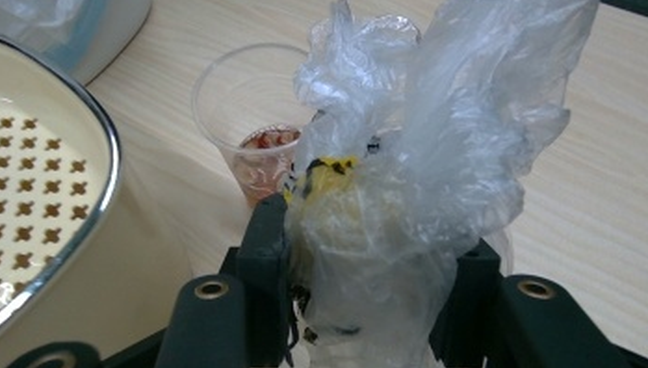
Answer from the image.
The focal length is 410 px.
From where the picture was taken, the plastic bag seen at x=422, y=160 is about 0.083 m away.
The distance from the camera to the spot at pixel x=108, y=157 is 0.133 m.
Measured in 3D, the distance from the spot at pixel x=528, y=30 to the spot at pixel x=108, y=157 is 0.126 m.
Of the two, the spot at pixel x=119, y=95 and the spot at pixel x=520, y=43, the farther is the spot at pixel x=119, y=95.
